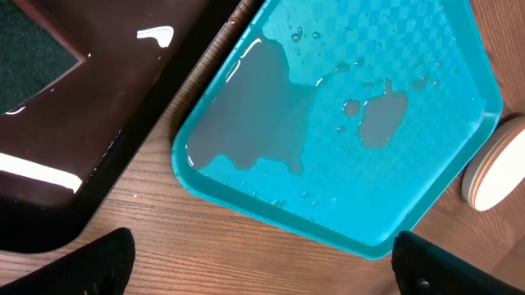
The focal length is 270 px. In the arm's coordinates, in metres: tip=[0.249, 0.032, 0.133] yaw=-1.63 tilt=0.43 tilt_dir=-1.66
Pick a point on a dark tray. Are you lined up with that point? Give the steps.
Dark tray: at (44, 218)
Spot straight below the gripper: (187, 118)
Gap right in the picture ≈ -0.110 m
Gap up in the picture ≈ -0.058 m
Picture right, in the arm's axes = (cos(yaw), sin(yaw)) = (cos(-1.63), sin(-1.63)) = (-0.059, -0.998)
Picture up, in the arm's axes = (-sin(yaw), cos(yaw)) = (0.998, -0.059)
Move = gap right * picture right + gap up * picture up = -0.110 * (-0.059, -0.998) + (-0.058) * (0.998, -0.059) = (-0.051, 0.113) m
New position = tip + move = (0.249, 0.032) + (-0.051, 0.113) = (0.198, 0.145) m
Length of the move = sqrt((-0.051)^2 + 0.113^2) = 0.124 m
Lined up (within 0.02 m)? 0.124 >= 0.02, so no
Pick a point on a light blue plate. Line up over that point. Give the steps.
Light blue plate: at (365, 189)
Spot straight below the gripper: (187, 118)
Gap right in the picture ≈ 0.217 m
Gap up in the picture ≈ -0.134 m
Picture right, in the arm's axes = (cos(yaw), sin(yaw)) = (cos(-1.63), sin(-1.63)) = (-0.059, -0.998)
Picture up, in the arm's axes = (-sin(yaw), cos(yaw)) = (0.998, -0.059)
Move = gap right * picture right + gap up * picture up = 0.217 * (-0.059, -0.998) + (-0.134) * (0.998, -0.059) = (-0.147, -0.209) m
New position = tip + move = (0.249, 0.032) + (-0.147, -0.209) = (0.102, -0.177) m
Length of the move = sqrt((-0.147)^2 + (-0.209)^2) = 0.256 m
Lined up to begin with (within 0.02 m)? 0.256 >= 0.02, so no
